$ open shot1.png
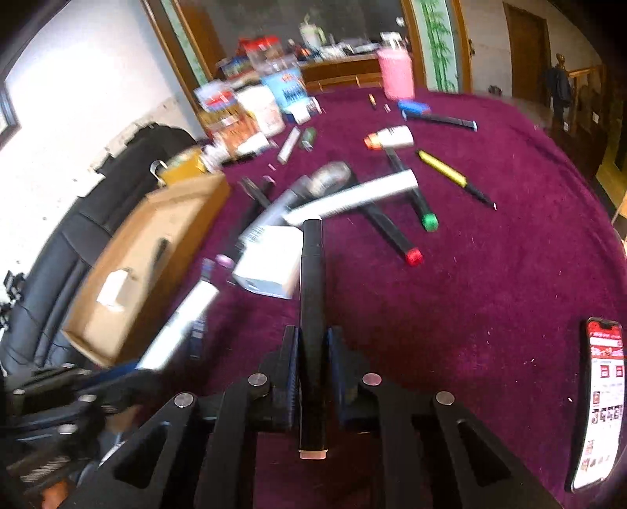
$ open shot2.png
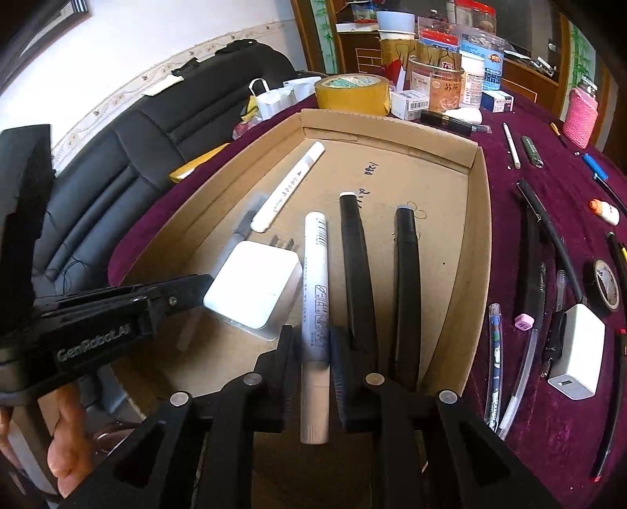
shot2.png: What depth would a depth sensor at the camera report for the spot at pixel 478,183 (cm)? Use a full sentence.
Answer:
The spot at pixel 478,183 lies at roughly 15.3cm from the camera.
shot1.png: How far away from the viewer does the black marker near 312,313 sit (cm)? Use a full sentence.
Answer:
Measured from the camera, the black marker near 312,313 is 12.3cm away.
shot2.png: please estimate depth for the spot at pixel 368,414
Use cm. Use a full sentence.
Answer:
The scene depth at the spot at pixel 368,414 is 6.6cm.
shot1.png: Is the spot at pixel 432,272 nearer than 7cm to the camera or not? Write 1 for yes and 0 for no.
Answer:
0
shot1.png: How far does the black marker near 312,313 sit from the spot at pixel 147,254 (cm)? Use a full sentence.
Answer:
The segment joining the spot at pixel 147,254 and the black marker near 312,313 has a length of 31.6cm.
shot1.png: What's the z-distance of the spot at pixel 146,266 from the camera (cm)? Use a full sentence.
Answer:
The spot at pixel 146,266 appears at a camera distance of 29.1cm.
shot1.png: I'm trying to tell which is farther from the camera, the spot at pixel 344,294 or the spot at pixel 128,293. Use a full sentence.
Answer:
Ranking the spot at pixel 344,294 and the spot at pixel 128,293 by depth, the farther comes out as the spot at pixel 128,293.
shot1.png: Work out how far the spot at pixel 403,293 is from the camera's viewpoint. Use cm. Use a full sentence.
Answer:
Judging by eye, the spot at pixel 403,293 is 17.9cm from the camera.
